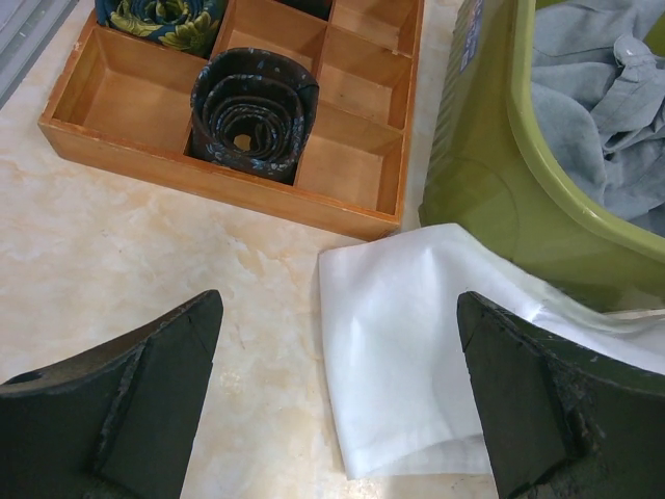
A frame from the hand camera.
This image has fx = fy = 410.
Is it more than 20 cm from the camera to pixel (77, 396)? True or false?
False.
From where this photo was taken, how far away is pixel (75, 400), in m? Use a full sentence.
The z-distance from the camera to pixel (75, 400) is 0.068 m.
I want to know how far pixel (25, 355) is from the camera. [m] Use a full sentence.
The z-distance from the camera to pixel (25, 355) is 0.262 m.
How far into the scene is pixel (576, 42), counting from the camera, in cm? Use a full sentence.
Measured from the camera, pixel (576, 42) is 34.3 cm away.
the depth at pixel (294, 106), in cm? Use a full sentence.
Pixel (294, 106) has a depth from the camera of 30.9 cm.
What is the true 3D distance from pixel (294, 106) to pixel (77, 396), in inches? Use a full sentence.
From pixel (294, 106) to pixel (77, 396) it is 10.9 in.
